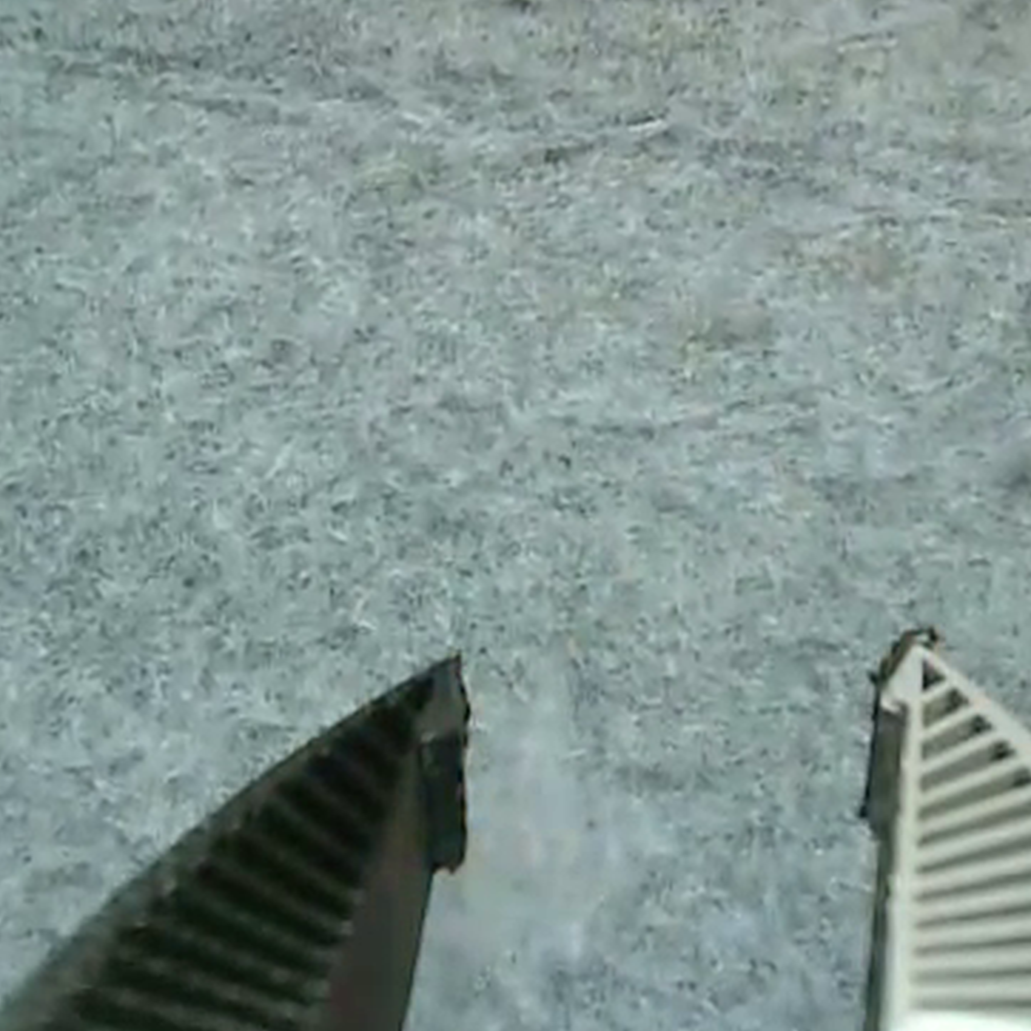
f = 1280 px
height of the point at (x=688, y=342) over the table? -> 0.0 inches
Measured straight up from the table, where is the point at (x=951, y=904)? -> 3.1 inches
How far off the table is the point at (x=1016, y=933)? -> 3.2 inches
